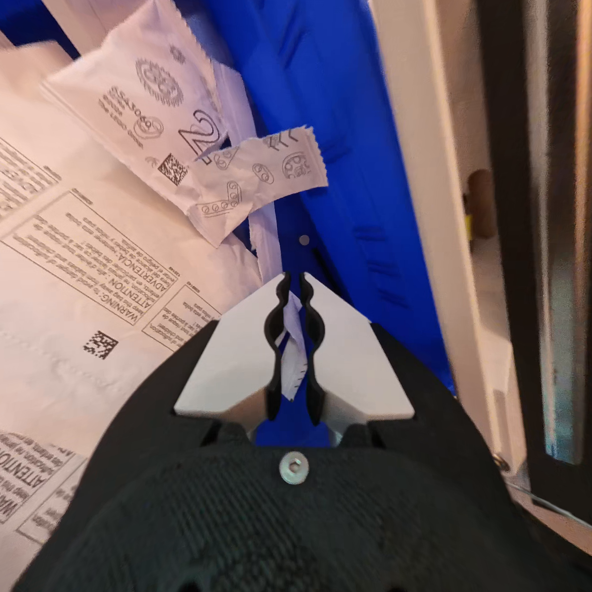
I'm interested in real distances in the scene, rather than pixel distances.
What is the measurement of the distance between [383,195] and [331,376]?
0.279 feet

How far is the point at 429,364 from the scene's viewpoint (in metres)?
0.161

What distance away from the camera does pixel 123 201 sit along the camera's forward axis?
124 mm

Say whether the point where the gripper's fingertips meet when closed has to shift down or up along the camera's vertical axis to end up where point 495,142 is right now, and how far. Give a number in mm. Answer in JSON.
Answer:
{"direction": "up", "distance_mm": 20}

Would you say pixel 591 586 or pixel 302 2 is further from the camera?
pixel 591 586

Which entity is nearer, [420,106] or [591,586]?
[420,106]

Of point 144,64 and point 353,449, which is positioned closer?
point 353,449

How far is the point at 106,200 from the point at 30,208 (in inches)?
1.07

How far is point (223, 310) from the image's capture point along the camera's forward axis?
154 mm

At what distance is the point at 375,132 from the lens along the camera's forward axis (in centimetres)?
9.7

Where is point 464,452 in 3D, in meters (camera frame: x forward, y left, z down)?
(0.056, -0.038, 0.035)

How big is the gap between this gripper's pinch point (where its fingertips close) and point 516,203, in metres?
0.107

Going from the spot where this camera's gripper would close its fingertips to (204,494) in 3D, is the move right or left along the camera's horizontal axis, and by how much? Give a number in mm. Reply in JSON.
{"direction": "left", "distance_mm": 17}

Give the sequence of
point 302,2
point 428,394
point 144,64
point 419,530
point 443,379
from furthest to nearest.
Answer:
point 443,379
point 144,64
point 302,2
point 428,394
point 419,530

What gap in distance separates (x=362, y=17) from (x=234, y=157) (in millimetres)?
73

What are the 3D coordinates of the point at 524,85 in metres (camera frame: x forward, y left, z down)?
(0.049, -0.045, -0.042)

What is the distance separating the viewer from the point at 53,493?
94 millimetres

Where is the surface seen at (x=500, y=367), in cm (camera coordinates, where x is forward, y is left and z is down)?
(7.9, -6.5, 2.3)

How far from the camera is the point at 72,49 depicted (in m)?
0.131

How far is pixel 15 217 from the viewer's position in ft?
0.334

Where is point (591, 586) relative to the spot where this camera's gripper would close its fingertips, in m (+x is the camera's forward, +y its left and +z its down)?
(0.012, -0.196, 0.207)

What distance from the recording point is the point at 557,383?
0.075 metres

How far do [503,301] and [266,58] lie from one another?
0.506 ft

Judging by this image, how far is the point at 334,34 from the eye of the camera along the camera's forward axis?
0.289 feet

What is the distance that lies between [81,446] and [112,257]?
0.083 m

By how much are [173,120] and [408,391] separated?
0.153m

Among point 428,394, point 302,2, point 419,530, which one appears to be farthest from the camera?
point 302,2
